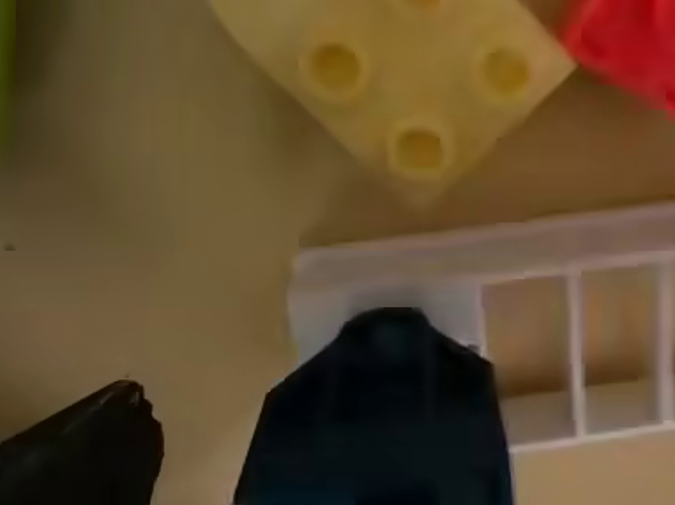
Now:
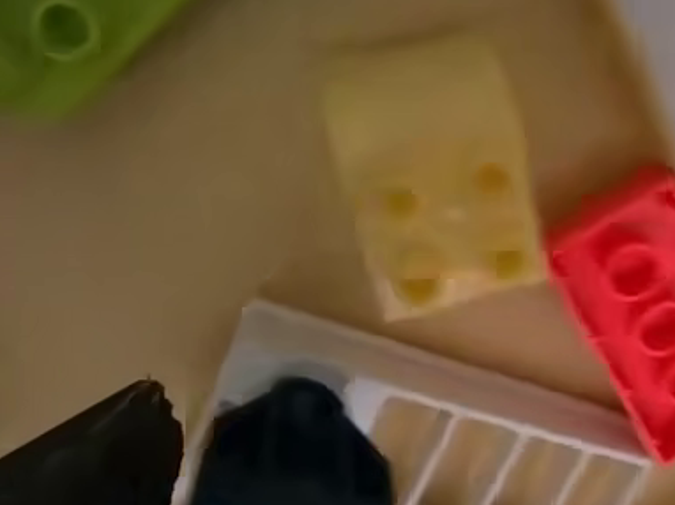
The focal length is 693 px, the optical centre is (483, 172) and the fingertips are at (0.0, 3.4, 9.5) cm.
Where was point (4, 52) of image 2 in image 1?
out of view
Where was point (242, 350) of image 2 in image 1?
[301, 310]
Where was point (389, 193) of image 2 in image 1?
[327, 64]
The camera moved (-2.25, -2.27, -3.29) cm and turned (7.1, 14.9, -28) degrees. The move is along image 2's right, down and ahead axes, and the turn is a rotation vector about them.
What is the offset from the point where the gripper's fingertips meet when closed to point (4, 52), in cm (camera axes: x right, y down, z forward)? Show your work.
Match in image 1: out of view, so can't triangulate
Estimated depth ~ 10.2 cm
Right of the camera ~ -7.2 cm
Down from the camera ~ -1.8 cm
From the fingertips = (right, down, depth) - fingertips = (-7.2, -1.8, 10.2) - (0.0, 3.4, 9.5) = (-7.2, -5.2, 0.7) cm
Would the fingertips close on that exact spot? no
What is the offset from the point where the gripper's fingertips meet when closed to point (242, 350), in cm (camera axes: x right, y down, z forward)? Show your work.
Match in image 1: (301, 310)
Lens distortion: small
Without the rotation = (301, 310) rotated by (-7.1, -14.9, 28) degrees = (13, 255)
Disparity in x = 13 - 242 = -229 px
Pixels from centre = 13 - 483 = -470 px
Depth = (focal length * move right - pixels from centre * move ahead) / disparity = (693 * (-2.25) - (-470) * (-3.29)) / (-229) = (-1559.25 - 1546.3) / (-229) = -3105.55 / (-229) = 13.6 cm
Right of the camera = (x - centre x) * depth / focal length = (242 - 483) * 13.6 / 693 = -4.7 cm
Down from the camera = (y - centre y) * depth / focal length = (350 - 172) * 13.6 / 693 = 3.5 cm
From the fingertips = (right, down, depth) - fingertips = (-4.7, 3.5, 13.6) - (0.0, 3.4, 9.5) = (-4.7, 0.1, 4.1) cm
Would the fingertips close on that exact spot? no
